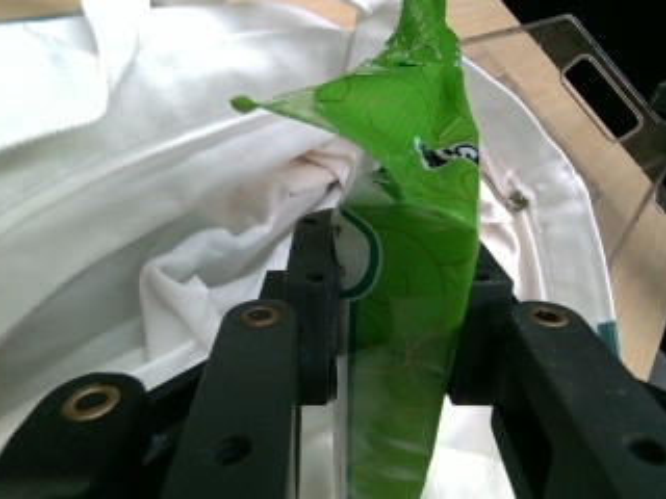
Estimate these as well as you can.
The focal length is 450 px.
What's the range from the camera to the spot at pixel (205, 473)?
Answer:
1.9in
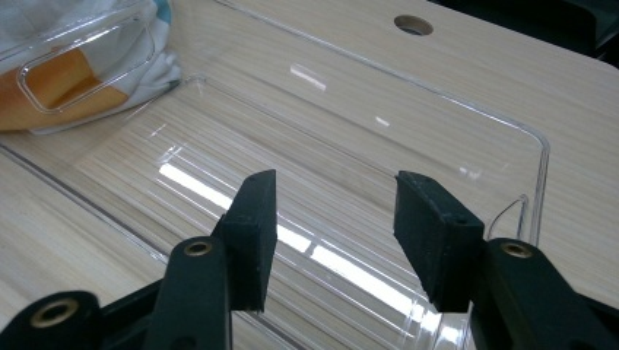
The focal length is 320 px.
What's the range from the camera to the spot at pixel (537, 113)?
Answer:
12.3in
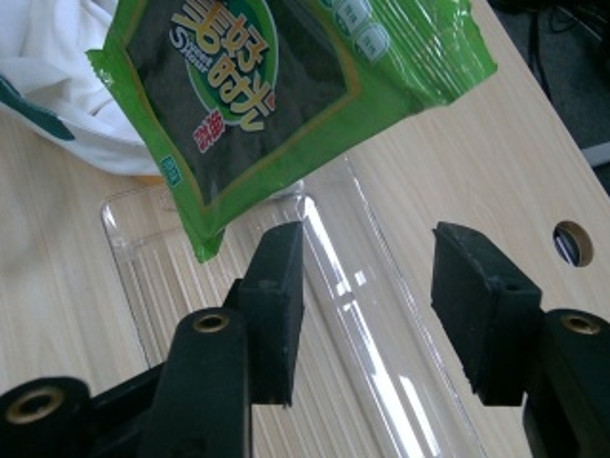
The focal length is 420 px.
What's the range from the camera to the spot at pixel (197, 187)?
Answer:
7.1in
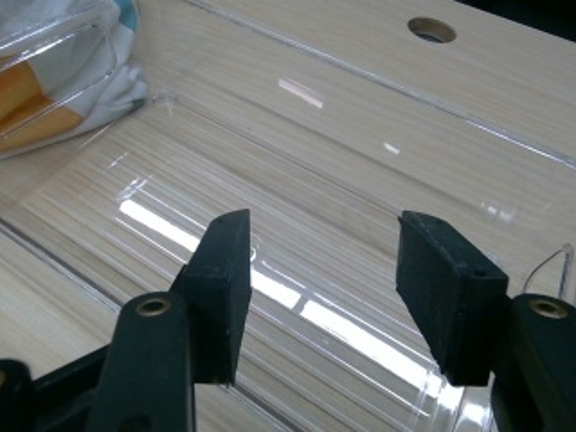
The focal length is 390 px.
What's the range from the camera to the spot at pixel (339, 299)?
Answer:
8.0in
